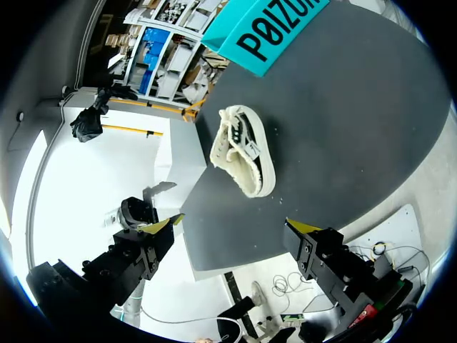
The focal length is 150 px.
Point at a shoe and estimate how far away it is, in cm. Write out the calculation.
Pixel: (253, 178)
Edges: (212, 160), (267, 146)
Size in the image = sqrt((267 - 212)^2 + (160 - 146)^2) = 57 px
Physical size: about 13.3 cm
Depth = focal length * physical size / size in the image = 150 * 13.3 / 57 = 35.0 cm
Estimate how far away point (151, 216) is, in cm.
36.2
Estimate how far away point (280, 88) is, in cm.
32.2
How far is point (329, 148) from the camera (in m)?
0.23
